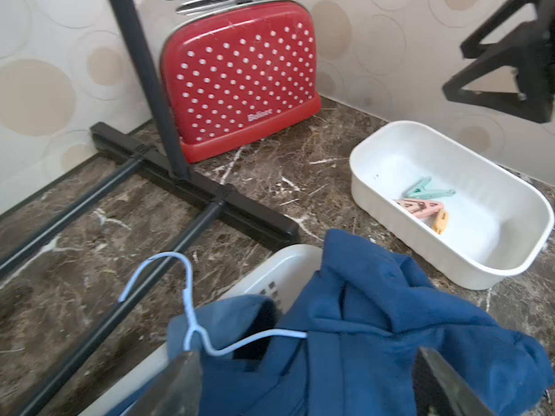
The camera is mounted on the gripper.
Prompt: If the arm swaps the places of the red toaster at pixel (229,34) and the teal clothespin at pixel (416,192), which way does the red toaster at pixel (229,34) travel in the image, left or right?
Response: Right

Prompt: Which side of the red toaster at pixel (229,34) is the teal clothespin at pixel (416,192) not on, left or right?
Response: Left

